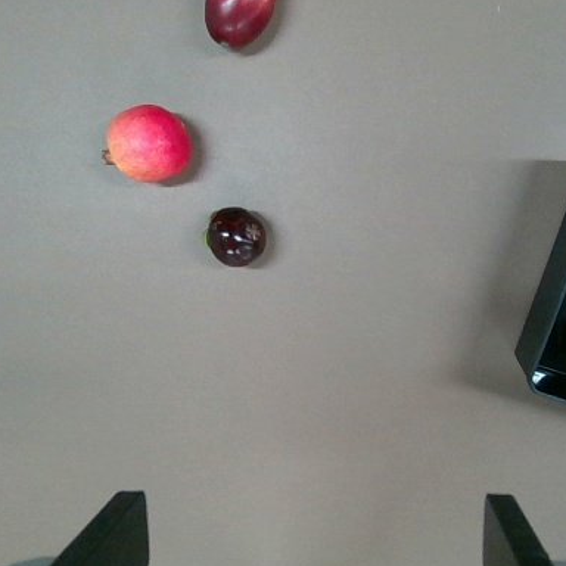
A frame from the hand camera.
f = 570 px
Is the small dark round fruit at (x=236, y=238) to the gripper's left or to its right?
left
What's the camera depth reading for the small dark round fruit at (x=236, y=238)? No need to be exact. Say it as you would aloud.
twenty-two inches
